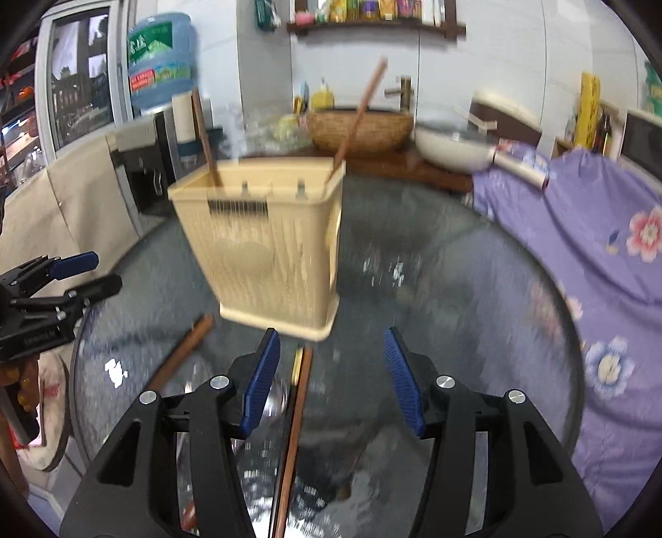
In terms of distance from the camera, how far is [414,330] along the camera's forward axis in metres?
0.260

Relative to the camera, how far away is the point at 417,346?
0.244 meters

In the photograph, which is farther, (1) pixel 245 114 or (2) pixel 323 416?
(1) pixel 245 114

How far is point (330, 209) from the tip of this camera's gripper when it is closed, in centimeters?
8.9

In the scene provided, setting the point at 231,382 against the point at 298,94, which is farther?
the point at 298,94

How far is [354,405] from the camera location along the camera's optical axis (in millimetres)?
199

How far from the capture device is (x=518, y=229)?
1.790 feet

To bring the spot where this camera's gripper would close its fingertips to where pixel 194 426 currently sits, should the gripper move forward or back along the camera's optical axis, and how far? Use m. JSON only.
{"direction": "back", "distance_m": 0.076}

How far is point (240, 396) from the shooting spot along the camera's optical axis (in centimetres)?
7.0

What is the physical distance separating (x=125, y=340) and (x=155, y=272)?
0.454 feet

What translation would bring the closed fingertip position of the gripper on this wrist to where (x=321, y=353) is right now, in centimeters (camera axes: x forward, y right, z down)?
(11.4, -1.0, 4.9)

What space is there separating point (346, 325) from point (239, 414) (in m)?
0.213

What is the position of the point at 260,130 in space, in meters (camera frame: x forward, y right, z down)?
(0.810, -0.253, -0.495)

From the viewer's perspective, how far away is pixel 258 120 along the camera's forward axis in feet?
2.635

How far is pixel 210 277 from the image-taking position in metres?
0.241

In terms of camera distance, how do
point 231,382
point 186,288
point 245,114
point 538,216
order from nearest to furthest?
point 231,382 → point 186,288 → point 538,216 → point 245,114

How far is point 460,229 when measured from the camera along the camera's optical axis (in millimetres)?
425

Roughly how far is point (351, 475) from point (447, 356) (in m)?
0.150

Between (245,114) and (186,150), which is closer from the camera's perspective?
(186,150)

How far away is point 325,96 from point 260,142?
40.0 centimetres

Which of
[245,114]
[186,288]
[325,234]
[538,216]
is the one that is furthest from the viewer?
[245,114]

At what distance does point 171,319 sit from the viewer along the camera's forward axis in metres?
0.273

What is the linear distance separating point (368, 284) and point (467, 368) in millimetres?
160

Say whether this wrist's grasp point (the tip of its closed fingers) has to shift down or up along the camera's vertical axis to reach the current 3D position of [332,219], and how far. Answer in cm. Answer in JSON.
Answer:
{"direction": "up", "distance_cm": 7.2}

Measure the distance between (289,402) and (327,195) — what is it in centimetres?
17.1

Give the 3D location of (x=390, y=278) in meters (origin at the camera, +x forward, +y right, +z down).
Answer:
(0.326, 0.078, 0.015)

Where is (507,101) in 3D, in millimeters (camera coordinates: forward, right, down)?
(607, 639, -599)
